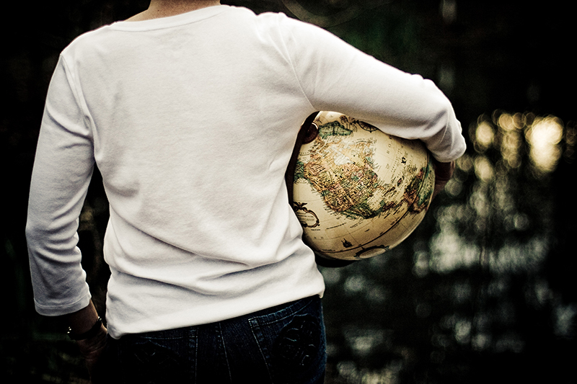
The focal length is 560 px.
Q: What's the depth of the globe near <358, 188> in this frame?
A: Roughly 98.2 cm.
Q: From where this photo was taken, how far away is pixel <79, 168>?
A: Around 88.1 cm.
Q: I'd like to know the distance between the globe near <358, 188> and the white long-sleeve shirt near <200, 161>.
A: ~30.5 cm
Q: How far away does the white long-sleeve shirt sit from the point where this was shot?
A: About 81.2 cm from the camera.
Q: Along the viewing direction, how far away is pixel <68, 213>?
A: It's about 92.0 cm away.
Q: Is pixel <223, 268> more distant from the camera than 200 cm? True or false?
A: false
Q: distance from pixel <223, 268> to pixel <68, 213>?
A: roughly 28.6 cm
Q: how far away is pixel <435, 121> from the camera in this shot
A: It's roughly 90.8 cm from the lens.
